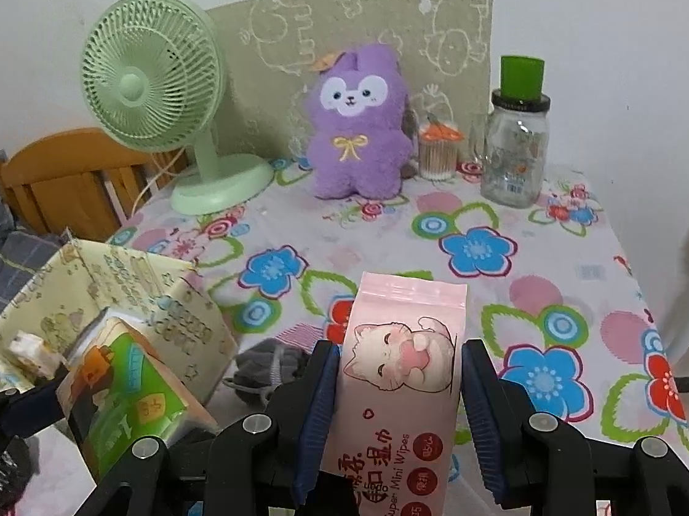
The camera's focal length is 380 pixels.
[INFO] required jaw opening for the purple plush toy at [358, 149] (millimetres): 119
